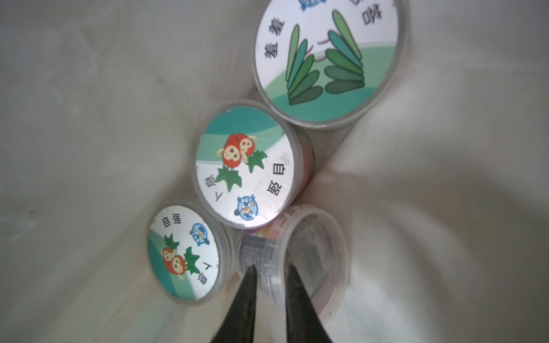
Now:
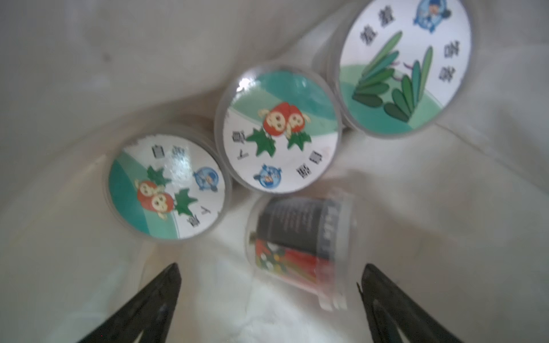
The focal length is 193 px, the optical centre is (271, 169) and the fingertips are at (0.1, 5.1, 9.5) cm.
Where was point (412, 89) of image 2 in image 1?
[344, 55]
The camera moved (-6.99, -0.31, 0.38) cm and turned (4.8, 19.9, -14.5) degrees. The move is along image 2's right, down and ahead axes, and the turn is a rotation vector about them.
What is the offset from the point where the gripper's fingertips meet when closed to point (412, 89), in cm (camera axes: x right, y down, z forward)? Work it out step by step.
Match in image 1: (344, 55)
Lens distortion: small
Corrected for the turn = (344, 55) rotated by (-4.8, -19.9, 14.5) degrees = (294, 95)
Disparity in x = 294 - 412 = -118 px
Pixels from centre = 294 - 271 = 23 px
Depth = (focal length * move right - pixels from centre * move ahead) / disparity = (193 * (-6.99) - 23 * 0.38) / (-118) = (-1349.07 - 8.74) / (-118) = -1357.81 / (-118) = 11.5 cm
Right of the camera: about 8.4 cm
Down from the camera: about -4.5 cm
Offset = (right, down, depth) - fingertips = (8.4, -4.5, 11.5) - (0.1, 5.1, 9.5) = (8.3, -9.6, 2.0) cm
Between the fingers? no
